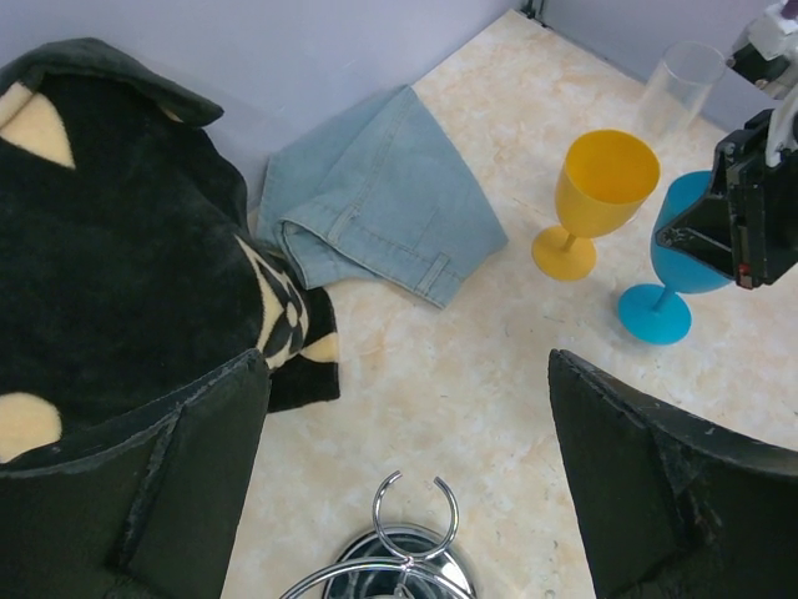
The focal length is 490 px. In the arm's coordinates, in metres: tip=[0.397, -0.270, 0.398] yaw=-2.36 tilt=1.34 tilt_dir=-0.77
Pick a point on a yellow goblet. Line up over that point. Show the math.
Yellow goblet: pixel (611, 169)
Going straight down, the gripper lands at: (438, 489)
Gap right in the image ≈ 0.179 m
Gap up in the image ≈ 0.281 m
Image right, in the arm's axes = (cos(yaw), sin(yaw)) = (cos(-2.36), sin(-2.36)) = (-0.710, -0.704)
Image up, in the arm's axes = (-sin(yaw), cos(yaw)) = (0.704, -0.710)
Move = gap right × image right + gap up × image up = 0.179 × (-0.710, -0.704) + 0.281 × (0.704, -0.710) = (0.071, -0.326) m
Target = tip + move = (0.397, -0.270) + (0.071, -0.326) = (0.468, -0.596) m
Distance to move = √(0.071² + (-0.326)²) = 0.334 m
Already lined up (within 0.02 m)? 0.334 ≥ 0.02, so no
